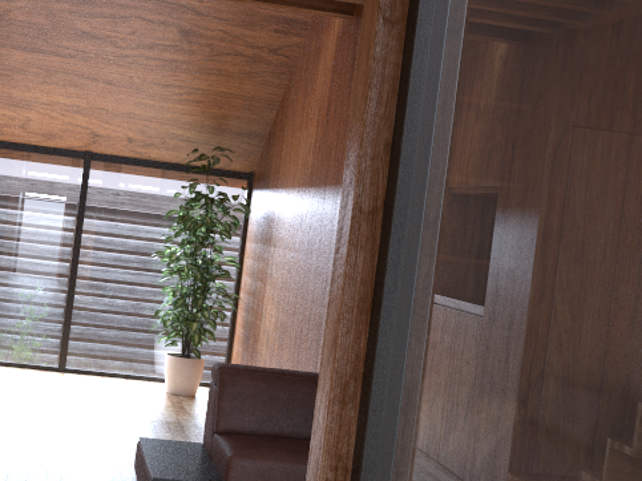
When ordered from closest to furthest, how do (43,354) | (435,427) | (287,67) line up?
(435,427), (287,67), (43,354)

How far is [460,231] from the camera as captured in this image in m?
1.75

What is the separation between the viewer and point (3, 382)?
7.41 meters

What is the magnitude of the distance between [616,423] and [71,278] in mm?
7218

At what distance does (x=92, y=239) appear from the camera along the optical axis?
820 cm

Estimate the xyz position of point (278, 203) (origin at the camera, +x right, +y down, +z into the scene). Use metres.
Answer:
(-0.27, -0.23, 7.32)

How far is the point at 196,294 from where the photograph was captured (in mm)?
7753

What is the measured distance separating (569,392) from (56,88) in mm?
6594

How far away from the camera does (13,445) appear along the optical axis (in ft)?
18.3

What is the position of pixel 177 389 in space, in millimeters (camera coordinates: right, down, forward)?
(-956, 994, 7809)

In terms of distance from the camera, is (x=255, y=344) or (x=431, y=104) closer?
(x=431, y=104)

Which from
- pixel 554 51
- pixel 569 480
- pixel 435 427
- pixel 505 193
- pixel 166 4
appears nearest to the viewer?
pixel 569 480

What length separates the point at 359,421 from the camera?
2.06 m

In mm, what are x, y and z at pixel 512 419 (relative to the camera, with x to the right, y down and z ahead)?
(236, 221, 1485)

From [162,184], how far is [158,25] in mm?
1579

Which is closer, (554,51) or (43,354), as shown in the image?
(554,51)

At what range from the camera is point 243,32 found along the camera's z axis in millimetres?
7066

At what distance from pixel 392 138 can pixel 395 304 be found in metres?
0.29

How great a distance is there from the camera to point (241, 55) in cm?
725

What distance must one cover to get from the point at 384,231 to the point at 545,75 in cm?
60

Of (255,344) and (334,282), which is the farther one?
(255,344)

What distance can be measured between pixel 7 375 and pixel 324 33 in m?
3.15

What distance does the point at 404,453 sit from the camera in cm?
189
